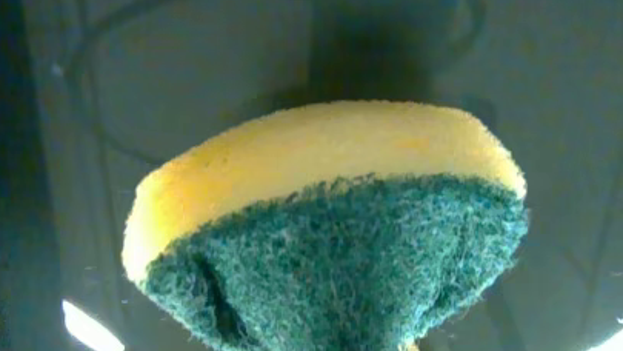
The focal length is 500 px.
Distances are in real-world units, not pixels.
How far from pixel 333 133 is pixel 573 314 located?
0.245 ft

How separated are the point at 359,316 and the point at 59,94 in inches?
2.89

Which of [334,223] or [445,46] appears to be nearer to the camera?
[334,223]

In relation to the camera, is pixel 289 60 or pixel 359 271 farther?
pixel 289 60

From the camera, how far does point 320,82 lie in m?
0.094

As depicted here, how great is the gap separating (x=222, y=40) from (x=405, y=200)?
5.0 centimetres

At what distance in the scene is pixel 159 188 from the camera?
0.255 feet

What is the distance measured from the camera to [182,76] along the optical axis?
3.85 inches

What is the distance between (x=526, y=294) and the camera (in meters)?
0.105

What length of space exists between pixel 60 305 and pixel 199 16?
0.245 ft

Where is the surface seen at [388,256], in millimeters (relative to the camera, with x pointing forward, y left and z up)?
(67, -11, -11)

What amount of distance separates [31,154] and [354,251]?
0.076m

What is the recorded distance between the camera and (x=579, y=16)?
84mm

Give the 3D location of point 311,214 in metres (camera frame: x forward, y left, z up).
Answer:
(0.064, 0.000, -0.005)

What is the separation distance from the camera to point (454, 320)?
0.358 feet

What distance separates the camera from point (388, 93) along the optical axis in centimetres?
9.3

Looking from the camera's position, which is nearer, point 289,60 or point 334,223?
point 334,223

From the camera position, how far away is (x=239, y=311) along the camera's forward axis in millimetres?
74

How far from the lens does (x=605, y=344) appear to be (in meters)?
0.106

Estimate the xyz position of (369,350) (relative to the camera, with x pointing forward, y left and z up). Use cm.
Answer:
(7.2, -0.9, -2.5)

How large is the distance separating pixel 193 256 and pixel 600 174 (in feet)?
0.255
